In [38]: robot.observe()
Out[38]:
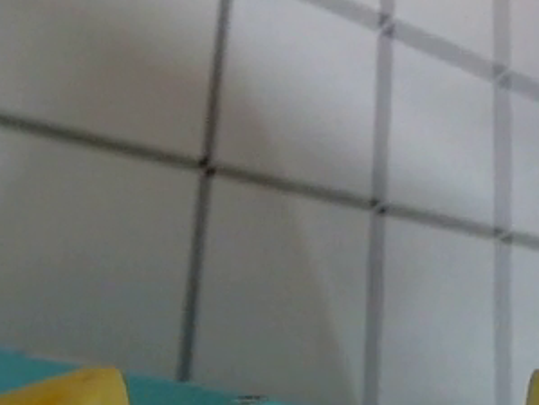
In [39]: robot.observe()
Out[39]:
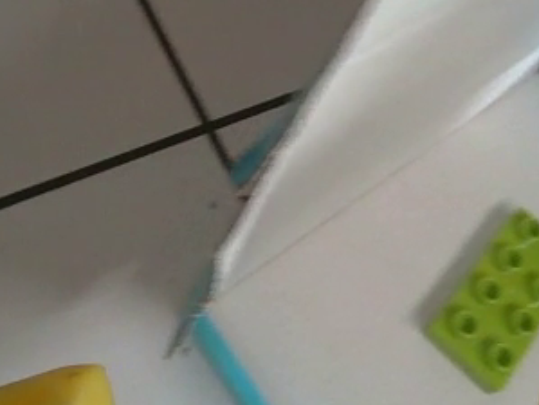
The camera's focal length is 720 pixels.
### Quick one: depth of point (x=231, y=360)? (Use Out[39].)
233 millimetres.

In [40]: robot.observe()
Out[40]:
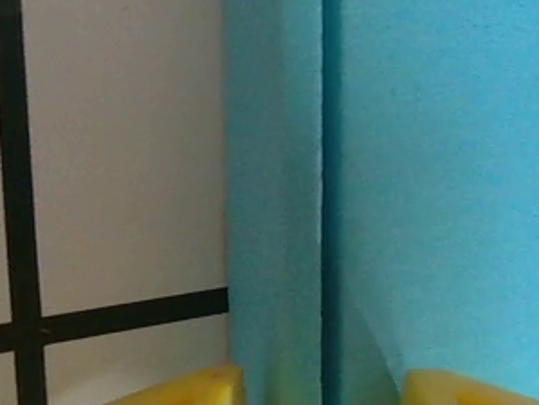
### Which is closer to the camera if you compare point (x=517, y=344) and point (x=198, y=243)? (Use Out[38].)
Point (x=198, y=243).

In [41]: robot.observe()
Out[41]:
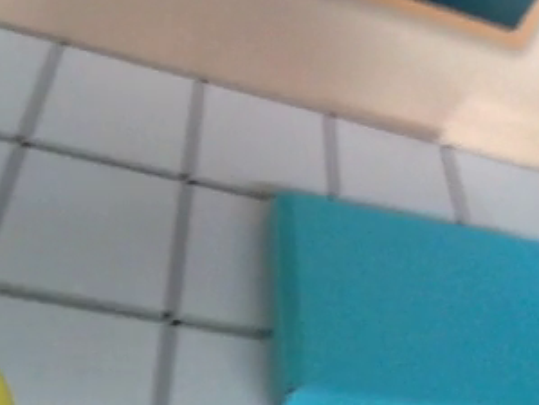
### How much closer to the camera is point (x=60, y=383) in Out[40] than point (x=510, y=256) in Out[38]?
314 millimetres.

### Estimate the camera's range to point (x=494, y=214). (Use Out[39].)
279 millimetres.

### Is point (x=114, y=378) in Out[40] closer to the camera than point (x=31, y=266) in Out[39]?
Yep.

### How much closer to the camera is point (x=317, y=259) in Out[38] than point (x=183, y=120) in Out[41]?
147 millimetres.

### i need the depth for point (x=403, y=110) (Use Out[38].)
380 millimetres.

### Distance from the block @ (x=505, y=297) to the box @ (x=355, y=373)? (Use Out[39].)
62 millimetres.

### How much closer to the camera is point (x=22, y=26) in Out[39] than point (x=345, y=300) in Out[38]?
80 millimetres.

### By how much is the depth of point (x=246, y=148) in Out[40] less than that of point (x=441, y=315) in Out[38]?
276 millimetres.

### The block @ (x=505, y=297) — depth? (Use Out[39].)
256 millimetres.

